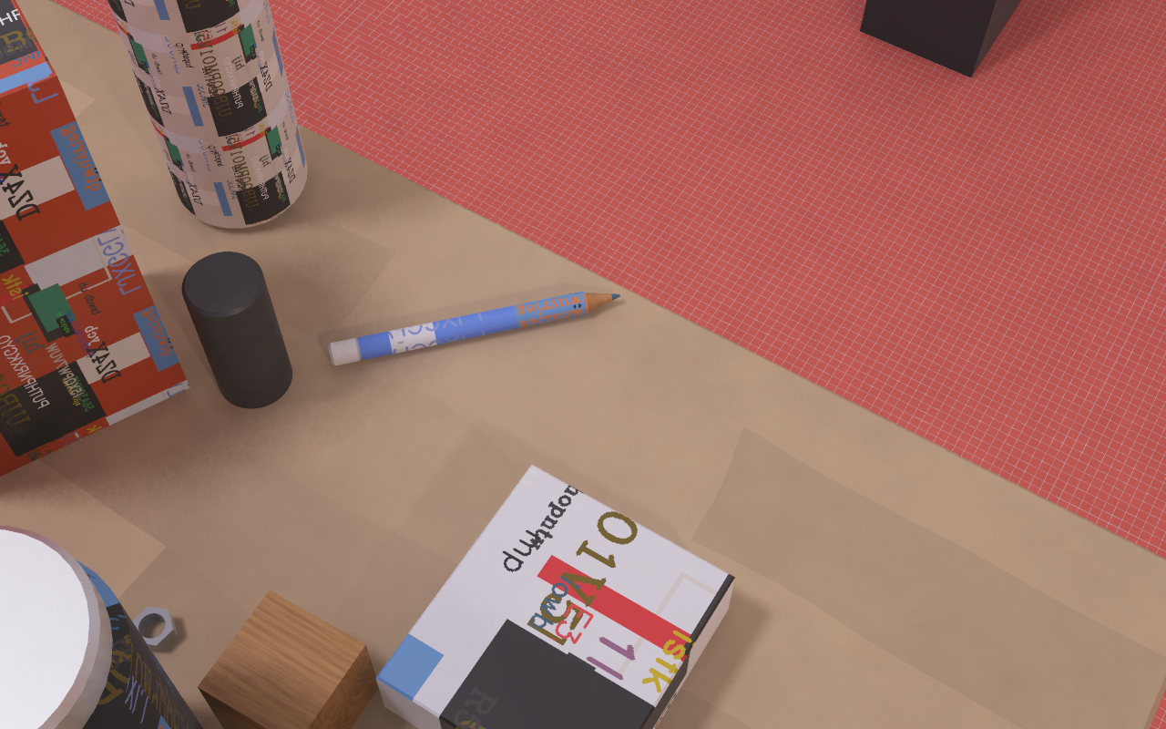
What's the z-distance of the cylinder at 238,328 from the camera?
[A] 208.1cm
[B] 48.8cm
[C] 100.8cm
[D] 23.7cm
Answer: [B]
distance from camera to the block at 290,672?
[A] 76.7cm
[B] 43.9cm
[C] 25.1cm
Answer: [B]
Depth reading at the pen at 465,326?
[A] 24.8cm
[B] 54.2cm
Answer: [B]
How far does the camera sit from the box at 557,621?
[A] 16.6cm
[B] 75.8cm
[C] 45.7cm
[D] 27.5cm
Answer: [C]
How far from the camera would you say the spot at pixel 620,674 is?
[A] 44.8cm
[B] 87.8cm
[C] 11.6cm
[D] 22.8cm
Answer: [A]
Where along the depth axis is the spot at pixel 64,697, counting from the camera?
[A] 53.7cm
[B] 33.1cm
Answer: [B]
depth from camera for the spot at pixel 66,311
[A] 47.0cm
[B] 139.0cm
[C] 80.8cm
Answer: [A]
